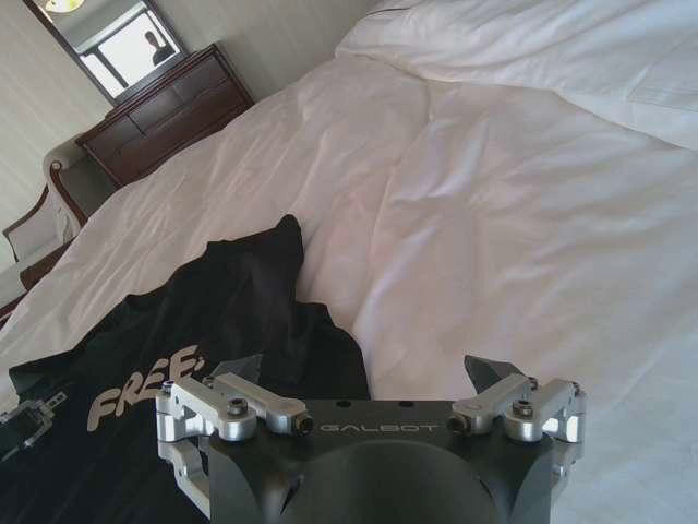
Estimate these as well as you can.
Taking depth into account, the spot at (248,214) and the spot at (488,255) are 455 millimeters apart.
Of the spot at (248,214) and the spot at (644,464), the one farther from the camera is the spot at (248,214).
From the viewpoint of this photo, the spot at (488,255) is 354 millimeters away.
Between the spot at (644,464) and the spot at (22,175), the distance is 4227 millimeters.
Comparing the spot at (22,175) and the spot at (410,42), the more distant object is the spot at (22,175).
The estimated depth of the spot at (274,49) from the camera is 3288 millimeters.
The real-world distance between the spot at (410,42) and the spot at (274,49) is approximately 2702 millimeters.
